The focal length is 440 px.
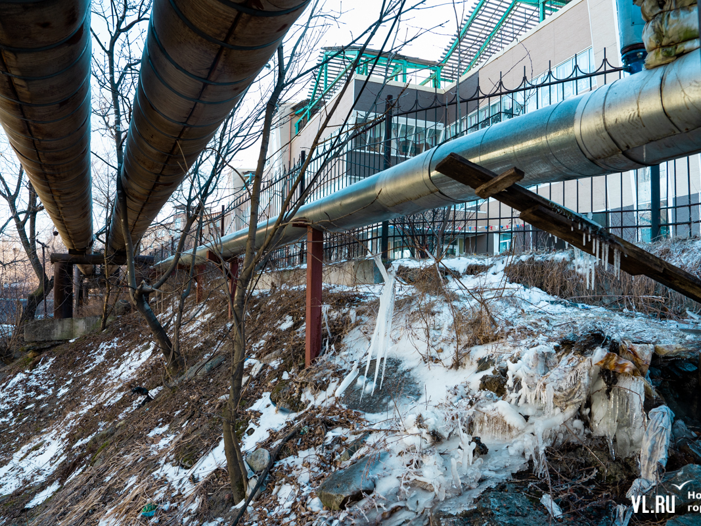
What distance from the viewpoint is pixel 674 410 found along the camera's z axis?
9.29ft

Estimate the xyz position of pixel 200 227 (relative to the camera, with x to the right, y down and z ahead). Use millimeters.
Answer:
(-1403, -330, 4144)

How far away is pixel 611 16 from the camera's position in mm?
12499

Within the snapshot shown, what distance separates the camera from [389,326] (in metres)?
4.16

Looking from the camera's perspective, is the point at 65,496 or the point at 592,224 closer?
the point at 592,224

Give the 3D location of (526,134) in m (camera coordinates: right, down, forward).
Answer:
(0.94, -0.68, 2.32)

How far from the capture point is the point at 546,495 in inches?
95.6

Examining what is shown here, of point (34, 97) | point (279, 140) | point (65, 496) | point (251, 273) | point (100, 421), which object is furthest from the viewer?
point (279, 140)

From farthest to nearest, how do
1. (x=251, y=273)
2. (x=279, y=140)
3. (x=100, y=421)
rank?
(x=279, y=140)
(x=100, y=421)
(x=251, y=273)

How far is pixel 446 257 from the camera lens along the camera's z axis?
21.4 ft

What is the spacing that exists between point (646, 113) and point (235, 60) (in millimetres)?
1743

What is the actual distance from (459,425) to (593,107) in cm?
209

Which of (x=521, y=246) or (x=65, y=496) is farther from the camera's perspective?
(x=521, y=246)

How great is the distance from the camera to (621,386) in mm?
2638

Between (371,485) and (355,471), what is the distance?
0.20m

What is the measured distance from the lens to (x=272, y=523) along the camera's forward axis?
2.88 metres

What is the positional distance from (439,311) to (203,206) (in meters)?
2.47

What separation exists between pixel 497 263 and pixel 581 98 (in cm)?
361

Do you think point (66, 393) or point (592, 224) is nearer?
point (592, 224)

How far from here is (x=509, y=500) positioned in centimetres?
241

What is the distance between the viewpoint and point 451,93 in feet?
41.5

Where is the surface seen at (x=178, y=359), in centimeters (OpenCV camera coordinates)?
(-249, 140, 639)

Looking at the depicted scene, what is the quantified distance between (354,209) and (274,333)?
255cm
